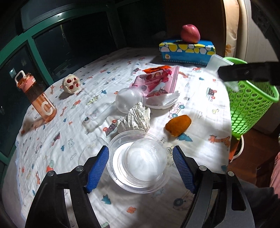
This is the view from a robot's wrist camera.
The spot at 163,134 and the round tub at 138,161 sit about 0.081 m from each other.
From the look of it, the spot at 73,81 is 0.370 m from the camera.
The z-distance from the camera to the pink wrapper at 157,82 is 0.215 m.
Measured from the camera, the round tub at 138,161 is 0.131 m away.
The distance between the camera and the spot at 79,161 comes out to 0.189 m.
